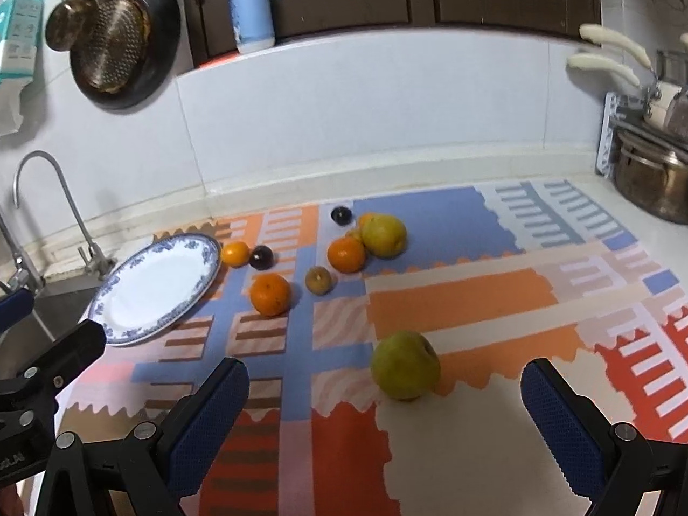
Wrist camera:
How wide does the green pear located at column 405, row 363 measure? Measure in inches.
Somewhere near 1.8in.
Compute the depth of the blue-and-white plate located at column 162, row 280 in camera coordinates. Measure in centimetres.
Roughly 36.9cm from the viewpoint.
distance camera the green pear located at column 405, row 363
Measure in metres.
0.212m or so.
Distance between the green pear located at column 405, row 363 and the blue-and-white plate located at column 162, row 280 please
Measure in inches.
That's roughly 13.7in.
